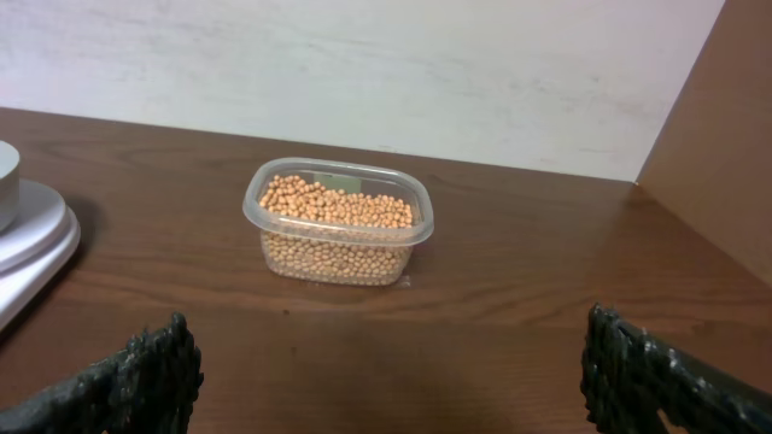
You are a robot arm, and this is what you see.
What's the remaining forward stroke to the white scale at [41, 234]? 185 millimetres
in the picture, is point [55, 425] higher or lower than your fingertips lower
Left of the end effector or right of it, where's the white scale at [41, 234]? left
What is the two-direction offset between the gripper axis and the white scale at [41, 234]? 257 millimetres to the left / 63 millimetres down
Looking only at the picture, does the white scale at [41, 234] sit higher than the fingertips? yes
